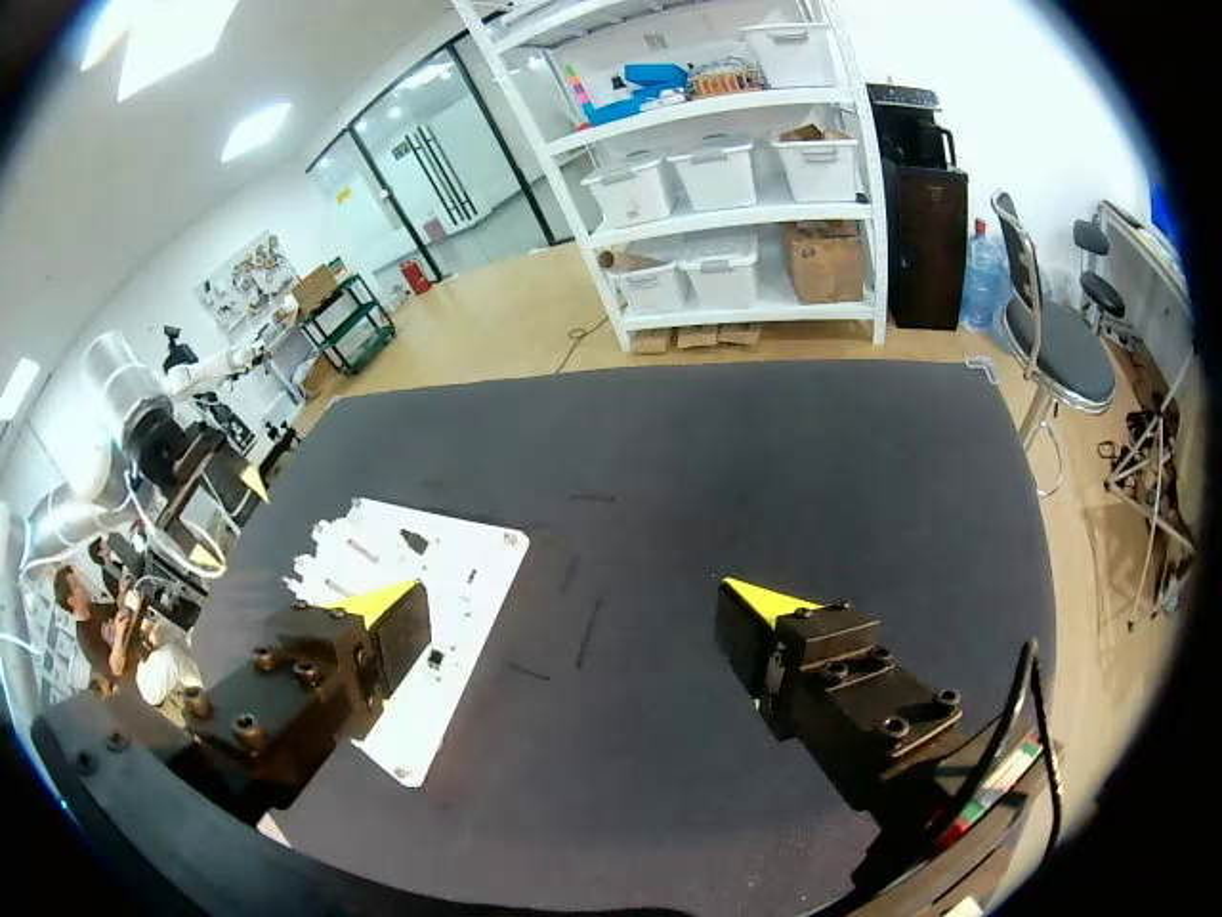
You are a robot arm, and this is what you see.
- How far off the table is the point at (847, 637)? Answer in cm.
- Roughly 18.8 cm.
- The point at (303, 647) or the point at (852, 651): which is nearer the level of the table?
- The point at (852, 651).
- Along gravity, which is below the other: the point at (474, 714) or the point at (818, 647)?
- The point at (474, 714).
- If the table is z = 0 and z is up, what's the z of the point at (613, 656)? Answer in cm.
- Roughly 0.0 cm.
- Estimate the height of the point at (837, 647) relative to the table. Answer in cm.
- Roughly 18.7 cm.
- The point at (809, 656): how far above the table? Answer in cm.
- Roughly 19.0 cm.
